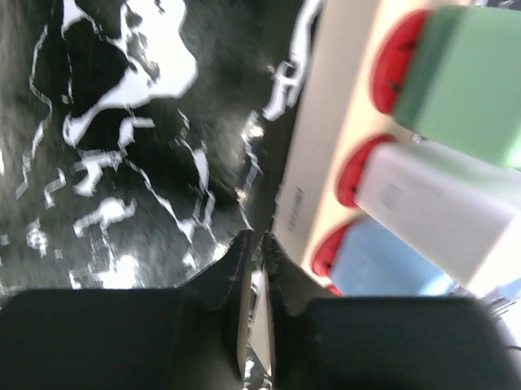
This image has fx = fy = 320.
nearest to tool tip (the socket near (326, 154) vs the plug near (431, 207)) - the socket
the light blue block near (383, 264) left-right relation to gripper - right
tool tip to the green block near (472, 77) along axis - 0.3 in
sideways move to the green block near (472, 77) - 2.6 in right
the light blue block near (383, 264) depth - 5.3 in
